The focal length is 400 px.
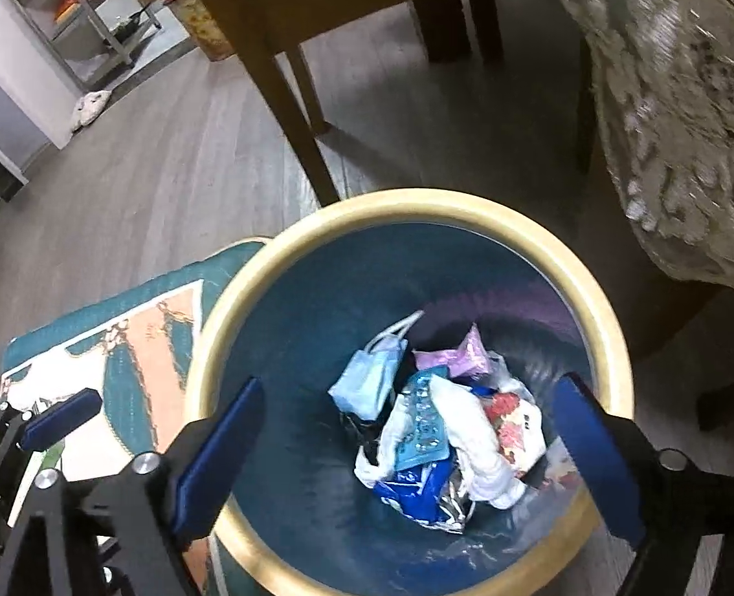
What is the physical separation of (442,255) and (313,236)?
9.0 centimetres

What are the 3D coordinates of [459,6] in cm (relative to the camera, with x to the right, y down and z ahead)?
(16.3, -55.9, 59.7)

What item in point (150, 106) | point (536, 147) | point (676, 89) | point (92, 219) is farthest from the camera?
point (150, 106)

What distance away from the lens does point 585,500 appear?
14.6 centimetres

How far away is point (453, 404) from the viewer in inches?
12.43

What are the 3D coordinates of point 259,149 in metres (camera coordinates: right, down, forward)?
(-0.230, -0.307, 0.773)

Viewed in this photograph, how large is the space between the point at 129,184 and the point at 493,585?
115.8cm

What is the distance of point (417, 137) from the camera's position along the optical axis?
2.086ft

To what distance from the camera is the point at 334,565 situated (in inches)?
8.34

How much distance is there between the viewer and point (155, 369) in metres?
0.303

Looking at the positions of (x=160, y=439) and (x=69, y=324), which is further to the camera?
(x=69, y=324)

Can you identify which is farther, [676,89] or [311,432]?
[311,432]

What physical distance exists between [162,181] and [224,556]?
89.2 cm

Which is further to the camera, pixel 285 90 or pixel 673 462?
pixel 285 90

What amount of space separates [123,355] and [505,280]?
341mm

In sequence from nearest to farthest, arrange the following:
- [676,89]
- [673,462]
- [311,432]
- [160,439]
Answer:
[673,462] → [676,89] → [160,439] → [311,432]

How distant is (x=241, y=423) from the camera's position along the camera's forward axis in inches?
4.06

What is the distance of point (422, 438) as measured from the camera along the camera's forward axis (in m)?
0.337

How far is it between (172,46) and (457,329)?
192.6 centimetres

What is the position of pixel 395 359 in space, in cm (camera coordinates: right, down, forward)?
(2.6, 5.7, 37.0)

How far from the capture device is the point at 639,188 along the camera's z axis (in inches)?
6.13

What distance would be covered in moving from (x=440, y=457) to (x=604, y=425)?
0.262 m

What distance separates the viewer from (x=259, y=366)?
290mm
